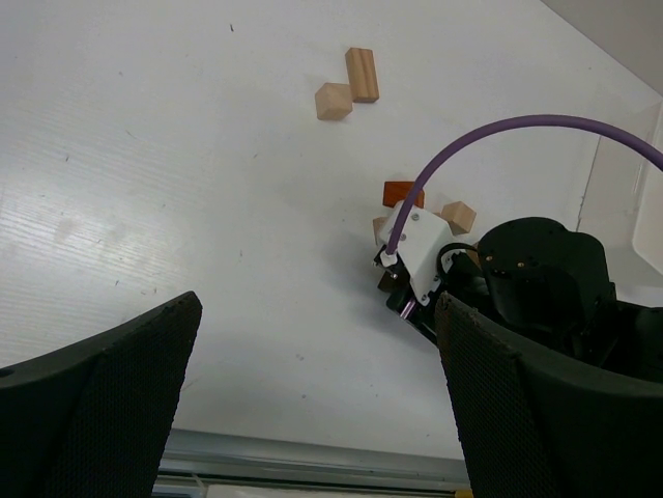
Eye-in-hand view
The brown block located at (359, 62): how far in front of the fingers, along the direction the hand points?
379 mm.
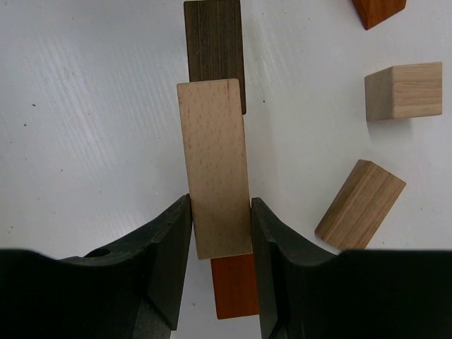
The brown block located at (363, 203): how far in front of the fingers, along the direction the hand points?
15 mm.
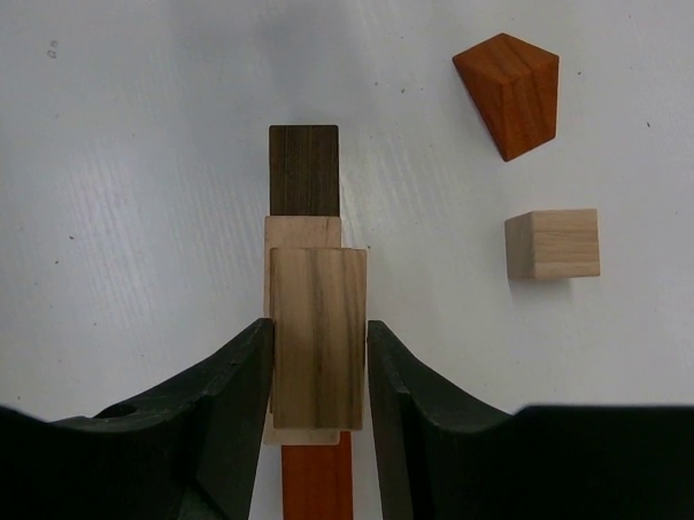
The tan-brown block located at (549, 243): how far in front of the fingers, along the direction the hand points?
53 mm.
